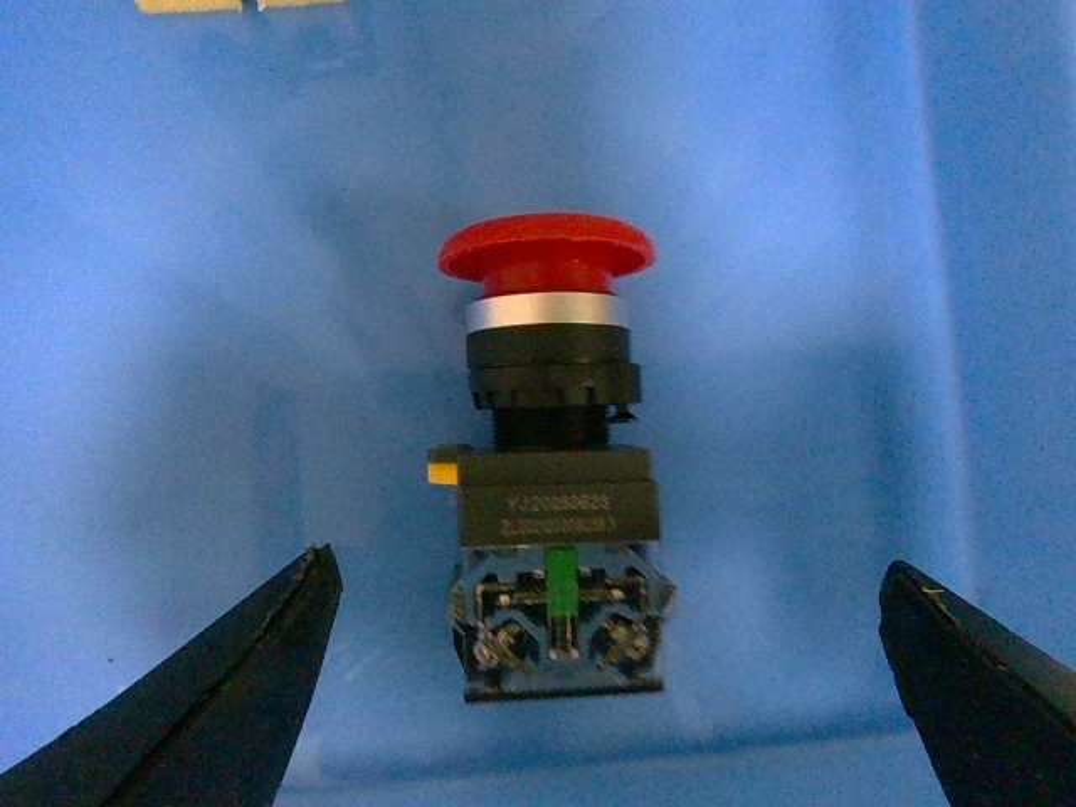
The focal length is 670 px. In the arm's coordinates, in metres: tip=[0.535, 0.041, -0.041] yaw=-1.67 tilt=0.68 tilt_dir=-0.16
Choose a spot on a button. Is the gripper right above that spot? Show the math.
Button: pixel (552, 488)
Going straight down, the gripper lands at: (588, 552)
Error right in the image ≈ -0.006 m
Error up in the image ≈ 0.010 m
Image right, in the arm's axes = (cos(yaw), sin(yaw)) = (cos(-1.67), sin(-1.67)) = (-0.099, -0.995)
Image up, in the arm's axes = (-sin(yaw), cos(yaw)) = (0.995, -0.099)
Move = error right × image right + error up × image up = -0.006 × (-0.099, -0.995) + 0.010 × (0.995, -0.099) = (0.011, 0.005) m
New position = tip + move = (0.535, 0.041) + (0.011, 0.005) = (0.546, 0.046) m
Distance to move = √(0.011² + 0.005²) = 0.012 m
Lined up (within 0.02 m)? 0.012 < 0.02, so yes
